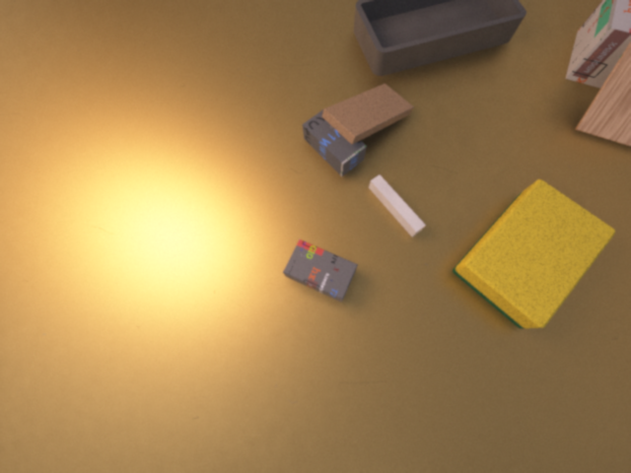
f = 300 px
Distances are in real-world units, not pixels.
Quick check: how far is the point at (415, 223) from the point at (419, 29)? 26.0 centimeters.
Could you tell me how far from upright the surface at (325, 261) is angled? 90 deg.
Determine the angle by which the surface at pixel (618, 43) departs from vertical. 0 deg.
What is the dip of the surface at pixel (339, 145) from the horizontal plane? 0 deg.
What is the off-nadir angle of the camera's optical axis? 19 deg.
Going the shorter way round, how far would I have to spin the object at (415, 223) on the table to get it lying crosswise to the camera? 55 deg.
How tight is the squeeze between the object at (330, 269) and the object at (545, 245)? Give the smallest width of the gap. 8.8 centimeters.
